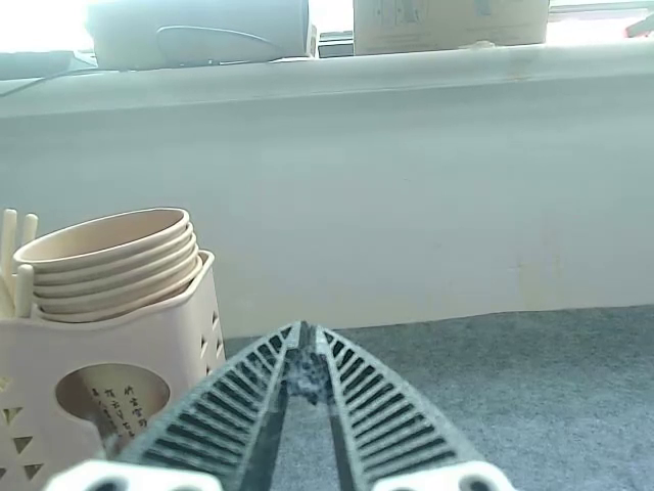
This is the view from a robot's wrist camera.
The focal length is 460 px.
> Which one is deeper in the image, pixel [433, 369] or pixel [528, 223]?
Pixel [528, 223].
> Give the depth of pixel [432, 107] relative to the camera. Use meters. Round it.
Approx. 0.43 metres.
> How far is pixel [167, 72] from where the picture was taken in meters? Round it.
Approx. 0.39 metres.
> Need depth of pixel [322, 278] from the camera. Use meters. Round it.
Approx. 0.48 metres.
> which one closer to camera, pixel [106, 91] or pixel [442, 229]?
Pixel [106, 91].
